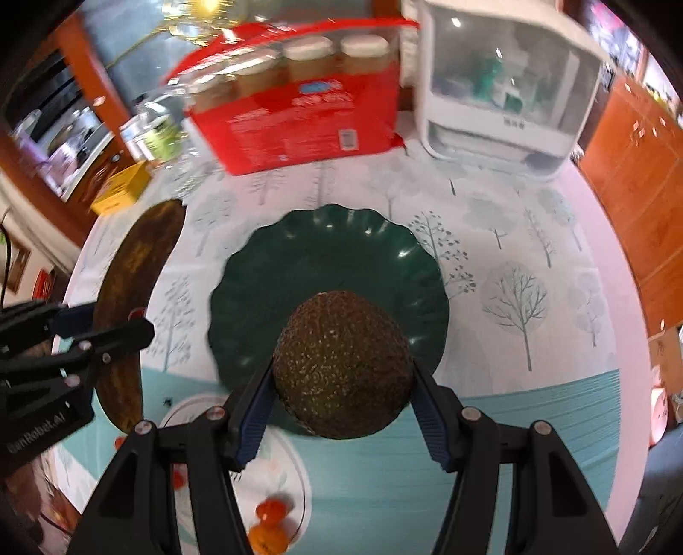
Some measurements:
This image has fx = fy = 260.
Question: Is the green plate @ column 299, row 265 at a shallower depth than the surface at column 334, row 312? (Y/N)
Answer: N

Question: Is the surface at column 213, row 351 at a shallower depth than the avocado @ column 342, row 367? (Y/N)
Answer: N

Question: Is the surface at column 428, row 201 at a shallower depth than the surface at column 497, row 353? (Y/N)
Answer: N

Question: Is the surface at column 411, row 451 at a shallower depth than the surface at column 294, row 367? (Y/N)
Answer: N

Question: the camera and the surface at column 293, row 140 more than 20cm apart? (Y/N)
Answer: Y

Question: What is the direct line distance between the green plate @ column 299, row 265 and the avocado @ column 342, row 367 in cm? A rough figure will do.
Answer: 21

